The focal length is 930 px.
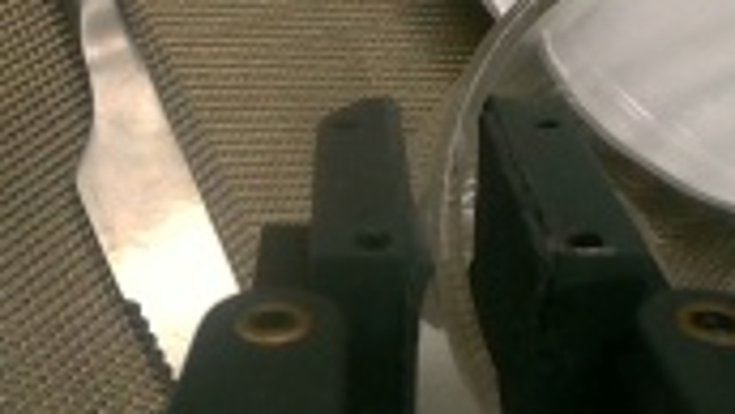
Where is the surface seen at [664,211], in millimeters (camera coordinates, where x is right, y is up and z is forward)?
(60, 0, 191)

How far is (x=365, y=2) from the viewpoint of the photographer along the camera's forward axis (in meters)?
0.206

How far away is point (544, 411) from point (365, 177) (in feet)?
0.093

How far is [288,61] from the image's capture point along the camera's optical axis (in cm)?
19.4

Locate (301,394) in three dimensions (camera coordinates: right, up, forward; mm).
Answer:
(-5, -13, 65)

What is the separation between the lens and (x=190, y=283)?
16.8cm

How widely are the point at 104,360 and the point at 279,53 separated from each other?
0.072 metres

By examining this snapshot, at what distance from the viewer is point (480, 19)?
0.215m

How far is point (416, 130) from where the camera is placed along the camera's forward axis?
7.76 inches

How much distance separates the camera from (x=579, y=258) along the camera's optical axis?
79 millimetres

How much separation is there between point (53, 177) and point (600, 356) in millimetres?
119

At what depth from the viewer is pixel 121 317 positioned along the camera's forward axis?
0.164 metres

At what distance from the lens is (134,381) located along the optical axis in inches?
6.34

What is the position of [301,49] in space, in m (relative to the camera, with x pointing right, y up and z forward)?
(-0.014, 0.034, 0.196)

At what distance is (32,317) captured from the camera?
0.160 metres
